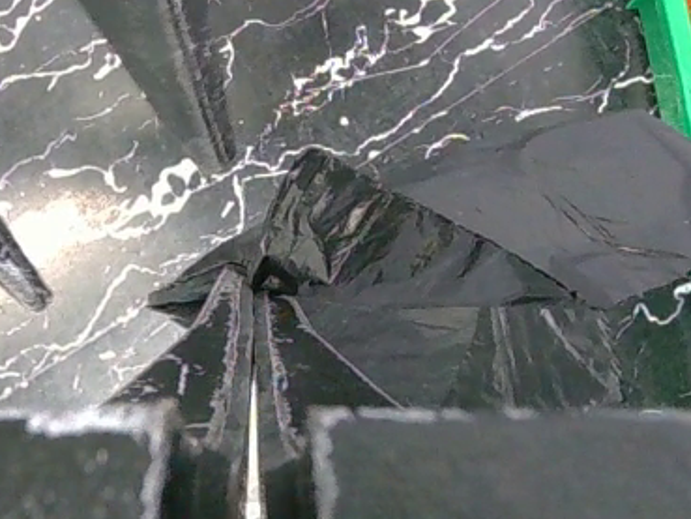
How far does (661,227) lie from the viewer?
0.15m

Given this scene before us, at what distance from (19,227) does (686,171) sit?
0.40m

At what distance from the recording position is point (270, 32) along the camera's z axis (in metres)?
0.45

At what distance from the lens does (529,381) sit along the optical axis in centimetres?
43.8

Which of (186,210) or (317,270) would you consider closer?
(317,270)

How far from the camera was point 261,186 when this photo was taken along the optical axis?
44.5cm

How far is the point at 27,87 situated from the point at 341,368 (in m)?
0.43

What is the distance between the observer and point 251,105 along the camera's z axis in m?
0.45

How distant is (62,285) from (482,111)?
27.8 cm

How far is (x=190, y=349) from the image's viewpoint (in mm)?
100

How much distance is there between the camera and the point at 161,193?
0.44 metres

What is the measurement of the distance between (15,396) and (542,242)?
386 mm

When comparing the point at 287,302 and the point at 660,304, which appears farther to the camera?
the point at 660,304

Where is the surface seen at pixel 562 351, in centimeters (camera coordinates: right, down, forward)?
(12.3, 5.2, 44.1)

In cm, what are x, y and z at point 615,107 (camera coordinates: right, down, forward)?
(16.0, -9.1, 45.0)

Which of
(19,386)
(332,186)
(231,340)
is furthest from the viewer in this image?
(19,386)

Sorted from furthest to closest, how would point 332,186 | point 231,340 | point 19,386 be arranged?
point 19,386 → point 332,186 → point 231,340

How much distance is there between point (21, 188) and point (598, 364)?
0.36 meters

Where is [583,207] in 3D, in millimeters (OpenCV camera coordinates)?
(47, -11, 152)

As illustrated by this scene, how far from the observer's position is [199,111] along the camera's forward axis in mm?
149

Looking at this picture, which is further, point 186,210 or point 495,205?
point 186,210

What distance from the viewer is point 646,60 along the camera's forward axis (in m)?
0.45

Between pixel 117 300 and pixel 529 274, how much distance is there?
34.6cm
